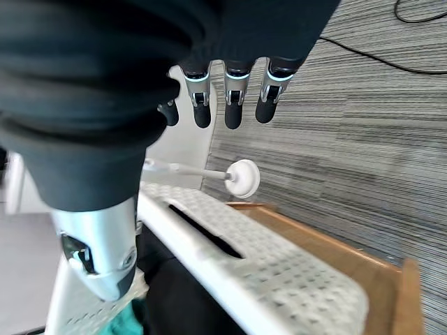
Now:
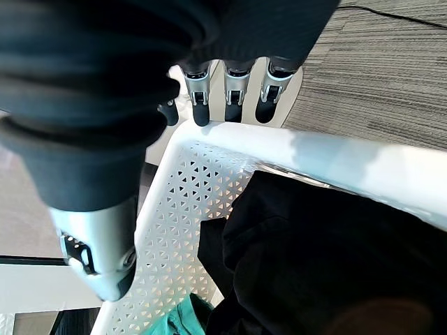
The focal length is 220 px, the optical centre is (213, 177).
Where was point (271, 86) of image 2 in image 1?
on the gripper
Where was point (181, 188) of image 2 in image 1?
hidden
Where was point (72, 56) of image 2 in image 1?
on the gripper
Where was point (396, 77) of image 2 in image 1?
hidden
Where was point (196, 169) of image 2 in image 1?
hidden
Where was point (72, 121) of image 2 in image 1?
on the gripper
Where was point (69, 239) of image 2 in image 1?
on the gripper
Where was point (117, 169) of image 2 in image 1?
on the gripper
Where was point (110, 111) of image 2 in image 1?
on the gripper
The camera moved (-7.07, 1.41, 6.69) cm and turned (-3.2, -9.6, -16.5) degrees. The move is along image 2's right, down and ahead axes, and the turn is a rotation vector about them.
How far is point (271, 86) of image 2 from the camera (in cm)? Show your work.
Same point in image 1: it moves with the camera, so can't triangulate
Depth ≈ 14.2 cm
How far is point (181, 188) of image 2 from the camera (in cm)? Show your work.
Same point in image 1: hidden, so can't triangulate
Depth ≈ 22.8 cm
